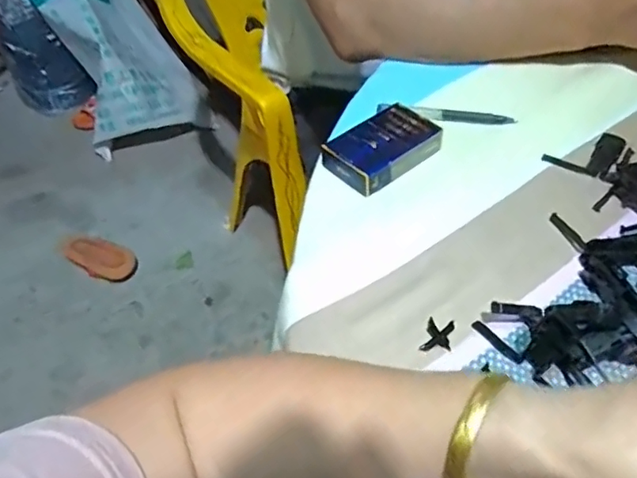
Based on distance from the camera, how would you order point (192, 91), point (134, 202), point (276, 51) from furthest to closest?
point (192, 91), point (134, 202), point (276, 51)

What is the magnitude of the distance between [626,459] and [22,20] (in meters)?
2.322

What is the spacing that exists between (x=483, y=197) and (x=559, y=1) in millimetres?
233

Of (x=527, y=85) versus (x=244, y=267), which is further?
(x=244, y=267)

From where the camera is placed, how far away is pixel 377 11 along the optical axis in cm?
57.1

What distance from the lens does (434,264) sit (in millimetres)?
394

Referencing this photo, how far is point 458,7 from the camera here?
0.564 m

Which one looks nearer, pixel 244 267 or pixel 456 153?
pixel 456 153

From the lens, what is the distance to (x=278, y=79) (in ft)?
3.538

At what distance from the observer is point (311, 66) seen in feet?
3.266

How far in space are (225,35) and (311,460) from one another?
1.121 metres

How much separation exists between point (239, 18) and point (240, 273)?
2.123 feet

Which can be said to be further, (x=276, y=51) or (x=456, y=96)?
(x=276, y=51)

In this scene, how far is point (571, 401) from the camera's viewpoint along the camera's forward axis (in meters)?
0.204

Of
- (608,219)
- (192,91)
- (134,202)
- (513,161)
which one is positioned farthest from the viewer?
(192,91)

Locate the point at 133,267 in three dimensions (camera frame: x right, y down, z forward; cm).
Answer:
(-48.5, 7.5, 149.5)

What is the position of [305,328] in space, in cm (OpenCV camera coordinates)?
(-0.9, 5.9, 37.7)

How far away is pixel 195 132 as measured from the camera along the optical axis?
199.3 centimetres

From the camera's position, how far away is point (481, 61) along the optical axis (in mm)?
579

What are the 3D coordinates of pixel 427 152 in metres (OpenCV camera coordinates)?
(0.092, -0.073, 0.475)

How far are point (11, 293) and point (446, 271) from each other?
1.495m

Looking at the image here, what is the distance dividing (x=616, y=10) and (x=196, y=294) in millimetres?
1225

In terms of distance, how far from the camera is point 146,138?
1900mm
